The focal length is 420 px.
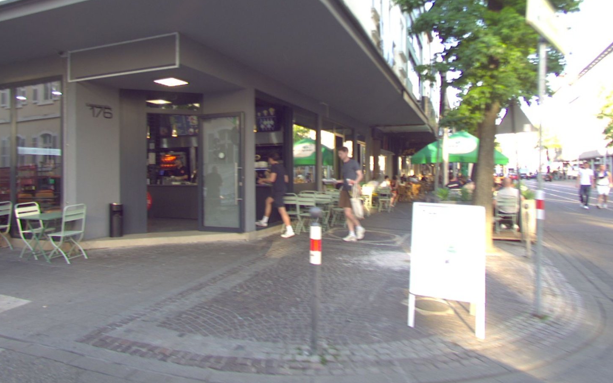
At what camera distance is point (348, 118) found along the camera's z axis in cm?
1546

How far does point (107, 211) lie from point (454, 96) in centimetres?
5144

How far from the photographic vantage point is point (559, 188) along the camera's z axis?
15.1 ft

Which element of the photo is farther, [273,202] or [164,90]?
[273,202]

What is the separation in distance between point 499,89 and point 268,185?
4818 millimetres

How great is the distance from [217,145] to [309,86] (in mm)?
3041

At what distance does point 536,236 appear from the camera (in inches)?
183

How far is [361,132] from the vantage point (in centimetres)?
1746

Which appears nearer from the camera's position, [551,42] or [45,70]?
[551,42]

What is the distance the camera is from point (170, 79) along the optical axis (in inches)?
279

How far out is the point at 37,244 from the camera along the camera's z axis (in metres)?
7.36

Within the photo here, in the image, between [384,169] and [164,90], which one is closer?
[164,90]

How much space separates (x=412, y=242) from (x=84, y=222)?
6276mm

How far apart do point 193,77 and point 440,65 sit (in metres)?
4.43

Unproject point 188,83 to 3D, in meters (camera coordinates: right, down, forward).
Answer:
(-2.20, -1.96, 7.70)

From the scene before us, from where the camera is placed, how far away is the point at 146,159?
8.16m

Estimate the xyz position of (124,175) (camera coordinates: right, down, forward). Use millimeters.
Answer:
(-3539, -293, 7974)

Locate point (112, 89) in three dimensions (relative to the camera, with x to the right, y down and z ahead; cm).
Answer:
(-368, -187, 768)

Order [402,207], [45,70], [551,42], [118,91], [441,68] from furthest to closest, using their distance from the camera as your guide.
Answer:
[402,207]
[441,68]
[118,91]
[45,70]
[551,42]

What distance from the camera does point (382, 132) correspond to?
69.1 ft

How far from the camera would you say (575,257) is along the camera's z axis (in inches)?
326

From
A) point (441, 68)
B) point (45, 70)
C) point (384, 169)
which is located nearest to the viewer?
point (45, 70)

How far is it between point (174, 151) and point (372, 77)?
25.5 feet
